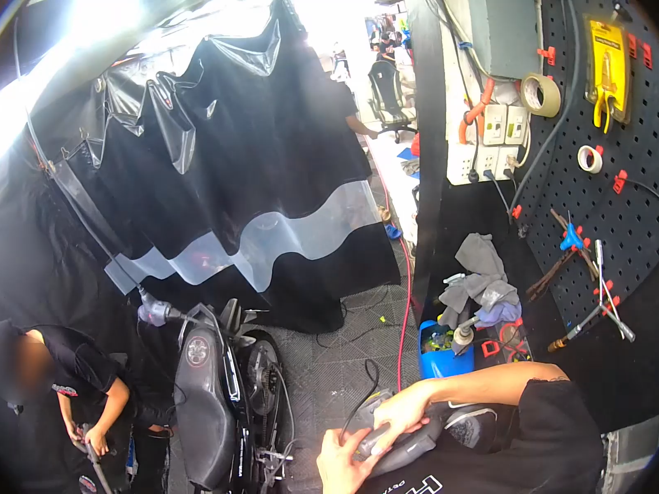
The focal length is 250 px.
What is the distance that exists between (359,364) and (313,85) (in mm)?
1533

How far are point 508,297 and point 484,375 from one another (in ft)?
1.66

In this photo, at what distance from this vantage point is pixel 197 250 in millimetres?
1991

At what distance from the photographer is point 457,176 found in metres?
0.65

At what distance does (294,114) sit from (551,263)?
0.89 metres

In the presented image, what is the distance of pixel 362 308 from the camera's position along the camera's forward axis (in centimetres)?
178.9

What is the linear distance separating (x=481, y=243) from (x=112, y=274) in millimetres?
2001

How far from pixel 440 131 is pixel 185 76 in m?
0.80

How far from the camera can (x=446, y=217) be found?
31.63 inches

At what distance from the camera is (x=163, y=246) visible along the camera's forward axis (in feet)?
3.57

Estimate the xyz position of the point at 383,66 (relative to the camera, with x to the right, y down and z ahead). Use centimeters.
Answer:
(75.0, -247.8, 277.7)

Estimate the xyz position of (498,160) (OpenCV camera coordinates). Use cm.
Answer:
(49.5, -25.0, 58.8)

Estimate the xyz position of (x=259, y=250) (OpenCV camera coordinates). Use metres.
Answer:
(-0.351, 0.020, 1.241)

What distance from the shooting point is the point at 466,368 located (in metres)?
1.04

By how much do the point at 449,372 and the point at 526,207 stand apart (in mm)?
872

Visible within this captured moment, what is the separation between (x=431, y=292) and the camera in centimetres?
116.4

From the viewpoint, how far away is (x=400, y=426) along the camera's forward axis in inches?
11.82

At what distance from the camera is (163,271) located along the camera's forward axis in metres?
1.39
